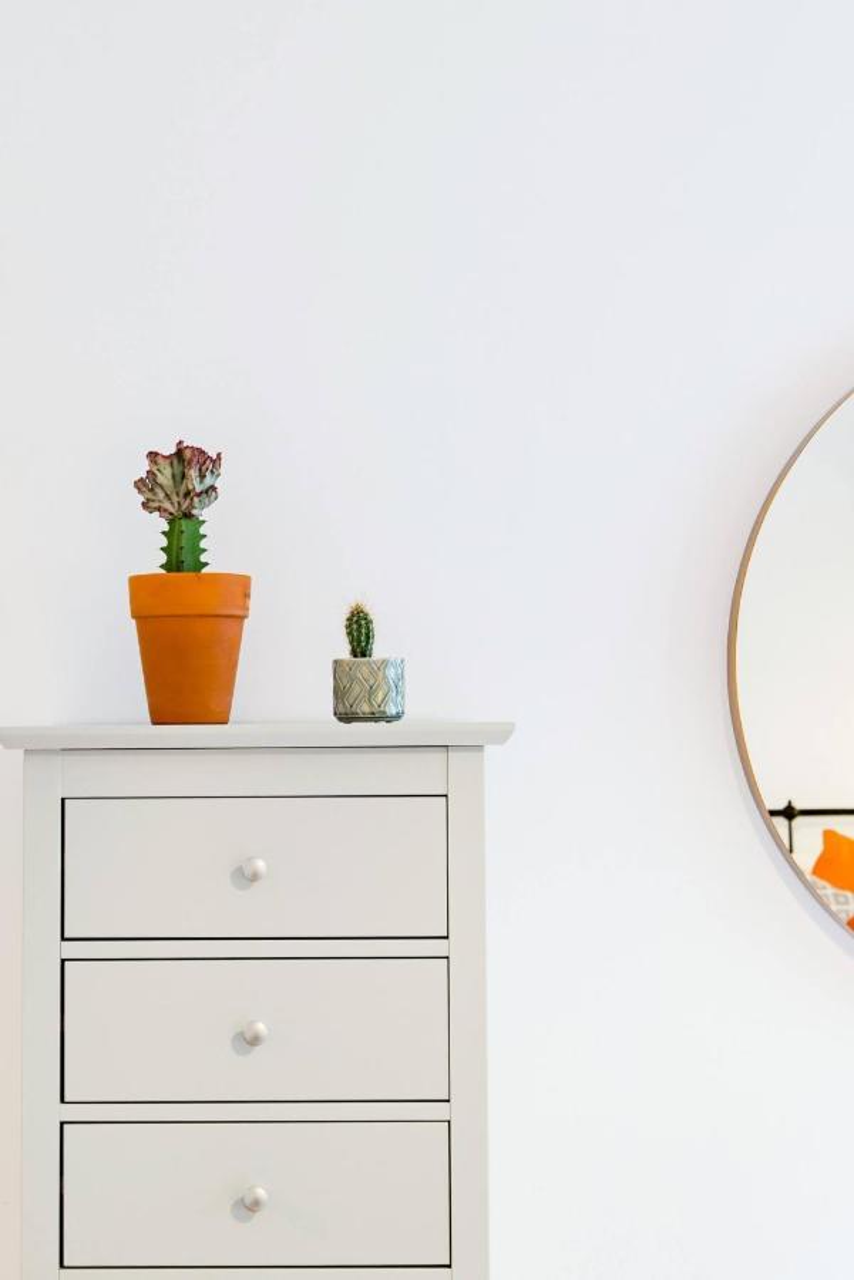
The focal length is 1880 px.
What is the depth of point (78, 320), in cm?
250.7
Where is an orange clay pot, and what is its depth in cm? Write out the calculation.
Location: (190, 642)
Edges: (190, 573), (190, 723)
Size in pixels = 723 - 573 = 150 px
Actual size: about 17.4 cm
Depth = focal length * actual size / size in pixels = 1880 * 17.4 / 150 = 218.1 cm
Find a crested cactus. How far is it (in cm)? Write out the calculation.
Location: (181, 501)
Edges: (180, 440), (182, 572)
Size in pixels = sqrt((182 - 180)^2 + (572 - 440)^2) = 132 px
Actual size: about 15.6 cm
Depth = focal length * actual size / size in pixels = 1880 * 15.6 / 132 = 222.2 cm
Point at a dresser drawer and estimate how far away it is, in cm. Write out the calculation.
Location: (293, 1174)
Edges: (66, 1196), (447, 1193)
Size in pixels = sqrt((447 - 66)^2 + (1196 - 1193)^2) = 381 px
Actual size: about 40.4 cm
Depth = focal length * actual size / size in pixels = 1880 * 40.4 / 381 = 199.3 cm
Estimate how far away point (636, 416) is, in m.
2.54
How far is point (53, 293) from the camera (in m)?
2.51
